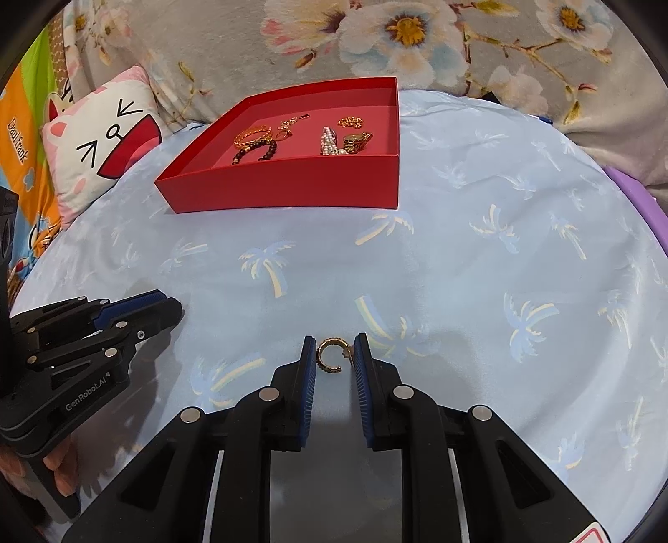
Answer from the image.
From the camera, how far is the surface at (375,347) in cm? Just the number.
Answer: 12.7
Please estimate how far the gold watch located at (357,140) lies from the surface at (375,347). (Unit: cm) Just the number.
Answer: 20.8
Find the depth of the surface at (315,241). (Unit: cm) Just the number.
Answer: 18.2
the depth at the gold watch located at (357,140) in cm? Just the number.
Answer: 23.7
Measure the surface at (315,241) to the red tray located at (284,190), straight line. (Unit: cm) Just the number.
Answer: 5.6
